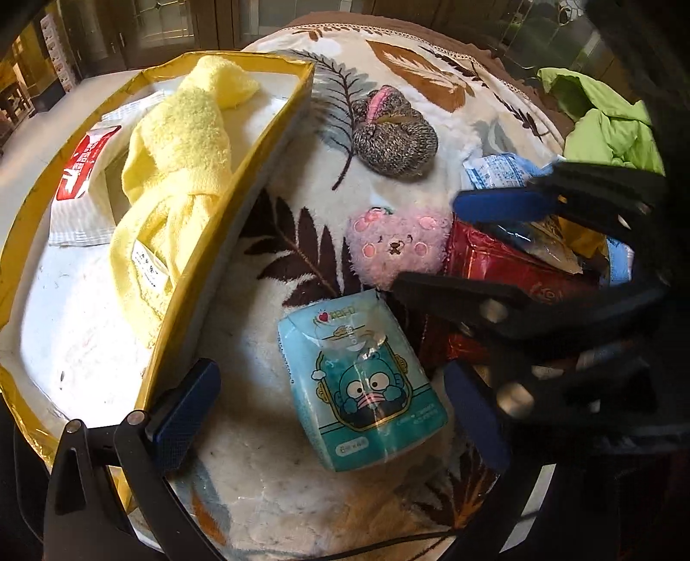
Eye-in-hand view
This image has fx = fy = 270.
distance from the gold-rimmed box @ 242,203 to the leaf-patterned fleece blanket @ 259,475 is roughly 136 mm
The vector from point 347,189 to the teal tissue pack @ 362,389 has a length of 120 mm.
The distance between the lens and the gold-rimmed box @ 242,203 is 122 mm.
